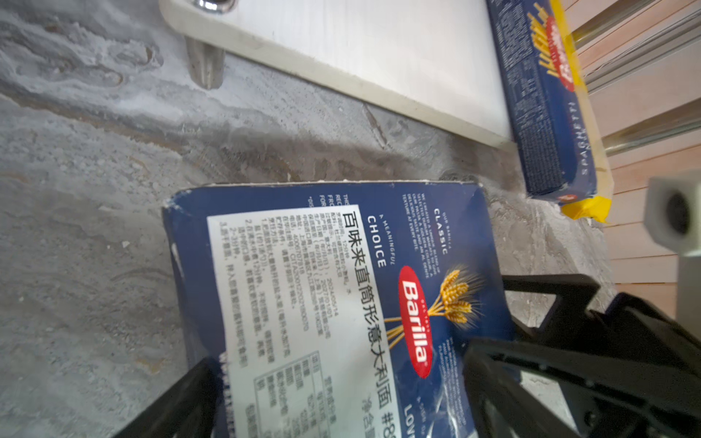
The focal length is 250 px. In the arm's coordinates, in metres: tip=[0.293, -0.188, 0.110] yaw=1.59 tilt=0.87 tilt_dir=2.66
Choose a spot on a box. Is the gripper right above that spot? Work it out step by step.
Box: pixel (341, 303)
Where the gripper would land: (343, 362)
Gap right in the picture: about -0.001 m
Gap up in the picture: about 0.021 m
Picture right, in the arm's axes = (cos(yaw), sin(yaw)) = (cos(1.59), sin(1.59)) = (-0.019, 1.000)
Picture up, in the arm's axes = (-sin(yaw), cos(yaw)) = (-1.000, -0.019)
Move = gap right * picture right + gap up * picture up = -0.001 * (-0.019, 1.000) + 0.021 * (-1.000, -0.019) = (-0.021, -0.001) m
Target = tip + move = (0.293, -0.188) + (-0.021, -0.001) = (0.272, -0.189) m
Distance to move = sqrt((-0.021)^2 + (-0.001)^2) = 0.021 m
Lined up (within 0.02 m)? 0.021 >= 0.02, so no
